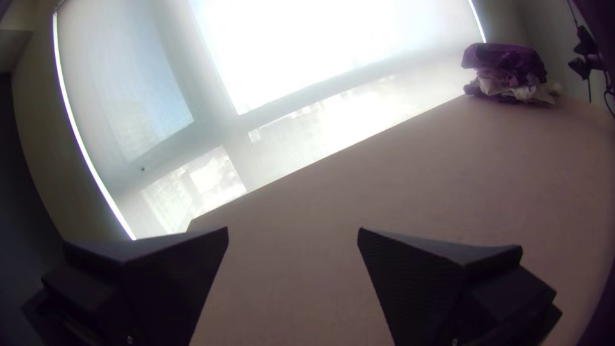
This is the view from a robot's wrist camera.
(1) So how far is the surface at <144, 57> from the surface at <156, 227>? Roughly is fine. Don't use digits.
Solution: Sixty-one centimetres
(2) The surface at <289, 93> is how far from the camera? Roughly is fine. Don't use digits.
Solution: Sixty-three centimetres
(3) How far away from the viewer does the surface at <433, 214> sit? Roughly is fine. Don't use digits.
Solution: Twenty-three centimetres
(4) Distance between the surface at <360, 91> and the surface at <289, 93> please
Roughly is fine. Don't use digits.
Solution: Twenty-three centimetres
